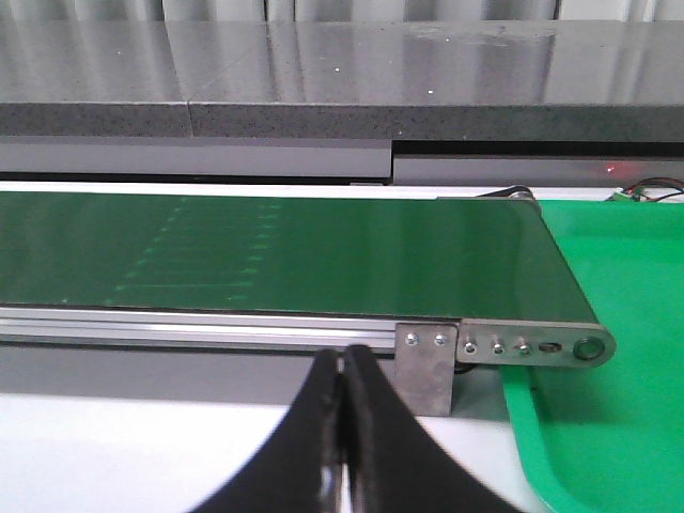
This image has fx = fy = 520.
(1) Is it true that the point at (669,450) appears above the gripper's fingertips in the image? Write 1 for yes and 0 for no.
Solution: 0
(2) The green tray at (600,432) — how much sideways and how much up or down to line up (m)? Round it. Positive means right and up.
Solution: [0.14, -0.13]
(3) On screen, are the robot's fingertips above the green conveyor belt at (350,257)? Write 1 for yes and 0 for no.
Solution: 0
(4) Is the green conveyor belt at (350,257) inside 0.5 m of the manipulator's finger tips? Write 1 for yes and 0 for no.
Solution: 1
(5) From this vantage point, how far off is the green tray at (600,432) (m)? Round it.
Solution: 0.30
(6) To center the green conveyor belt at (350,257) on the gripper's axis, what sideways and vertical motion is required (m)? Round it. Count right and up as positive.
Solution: [0.01, -0.06]
